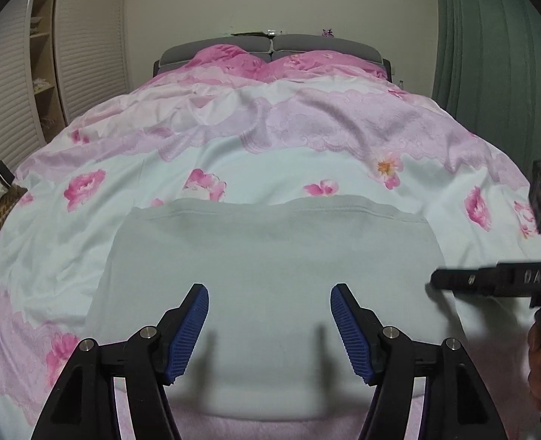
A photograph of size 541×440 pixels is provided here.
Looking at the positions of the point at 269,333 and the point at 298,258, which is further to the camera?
the point at 298,258

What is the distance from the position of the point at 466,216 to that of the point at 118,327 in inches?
15.90

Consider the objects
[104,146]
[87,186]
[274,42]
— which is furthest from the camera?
[274,42]

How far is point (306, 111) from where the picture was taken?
0.311 meters

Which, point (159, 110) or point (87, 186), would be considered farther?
point (159, 110)

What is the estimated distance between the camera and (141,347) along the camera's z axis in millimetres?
62

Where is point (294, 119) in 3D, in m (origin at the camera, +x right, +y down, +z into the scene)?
(0.035, -0.145, 0.310)

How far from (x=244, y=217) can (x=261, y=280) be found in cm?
6.9

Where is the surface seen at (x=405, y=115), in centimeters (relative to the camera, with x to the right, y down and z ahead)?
(20.4, -16.0, 27.9)

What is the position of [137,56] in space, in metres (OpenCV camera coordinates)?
(-1.241, -1.556, 1.486)

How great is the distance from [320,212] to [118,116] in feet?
1.815

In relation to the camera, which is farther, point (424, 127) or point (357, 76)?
point (357, 76)

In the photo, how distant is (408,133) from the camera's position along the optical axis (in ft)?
0.907

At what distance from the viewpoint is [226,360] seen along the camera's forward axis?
134mm

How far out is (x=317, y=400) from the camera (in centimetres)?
11.4

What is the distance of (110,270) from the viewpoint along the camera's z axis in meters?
0.176

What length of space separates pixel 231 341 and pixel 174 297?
6.0 centimetres

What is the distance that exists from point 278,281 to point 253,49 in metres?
1.760

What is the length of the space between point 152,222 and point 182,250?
5.2 cm

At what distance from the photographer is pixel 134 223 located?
0.690 feet

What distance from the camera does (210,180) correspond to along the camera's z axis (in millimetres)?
248

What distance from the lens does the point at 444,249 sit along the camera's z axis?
0.647 feet

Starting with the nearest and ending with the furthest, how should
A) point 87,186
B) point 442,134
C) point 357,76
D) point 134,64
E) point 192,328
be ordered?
point 192,328
point 87,186
point 442,134
point 357,76
point 134,64
